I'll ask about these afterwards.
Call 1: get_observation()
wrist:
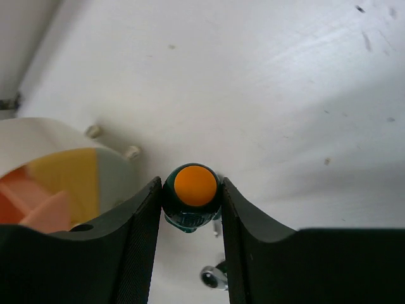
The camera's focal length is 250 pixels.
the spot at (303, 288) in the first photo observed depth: 35 mm
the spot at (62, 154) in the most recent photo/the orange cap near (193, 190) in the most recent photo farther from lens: The spot at (62, 154) in the most recent photo
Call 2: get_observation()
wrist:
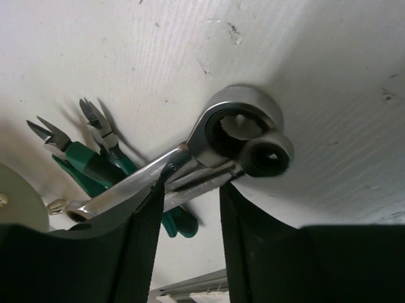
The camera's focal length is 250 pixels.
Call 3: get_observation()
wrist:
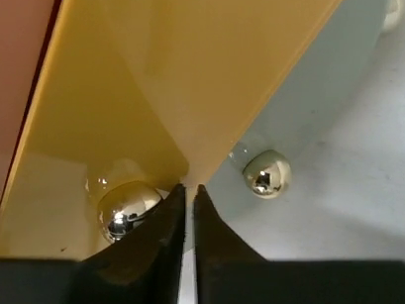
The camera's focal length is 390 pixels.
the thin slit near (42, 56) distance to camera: 95 mm
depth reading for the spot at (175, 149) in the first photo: 392 mm
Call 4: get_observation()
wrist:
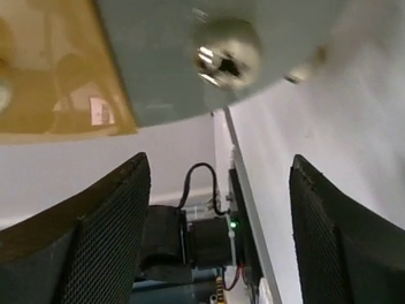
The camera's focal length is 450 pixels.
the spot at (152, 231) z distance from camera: 550 mm
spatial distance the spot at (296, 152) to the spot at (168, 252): 275 mm
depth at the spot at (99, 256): 97 mm
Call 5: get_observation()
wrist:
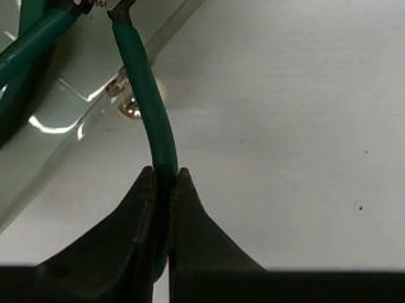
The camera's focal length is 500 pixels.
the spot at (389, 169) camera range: 273 mm
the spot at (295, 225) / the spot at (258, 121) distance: 69 mm
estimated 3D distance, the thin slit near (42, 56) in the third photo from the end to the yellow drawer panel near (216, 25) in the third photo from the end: 45 mm
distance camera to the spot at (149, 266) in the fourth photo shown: 538 mm
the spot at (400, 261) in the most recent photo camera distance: 299 mm
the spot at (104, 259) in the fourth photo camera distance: 100 mm
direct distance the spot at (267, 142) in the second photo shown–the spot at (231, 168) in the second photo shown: 27 mm
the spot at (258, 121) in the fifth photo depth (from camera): 266 mm
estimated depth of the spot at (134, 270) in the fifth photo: 80 mm
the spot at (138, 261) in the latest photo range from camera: 85 mm
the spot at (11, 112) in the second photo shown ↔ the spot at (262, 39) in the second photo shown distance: 266 mm
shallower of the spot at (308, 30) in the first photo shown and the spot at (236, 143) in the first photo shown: The spot at (308, 30) in the first photo shown
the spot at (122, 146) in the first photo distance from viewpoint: 483 mm
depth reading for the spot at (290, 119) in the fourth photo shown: 310 mm
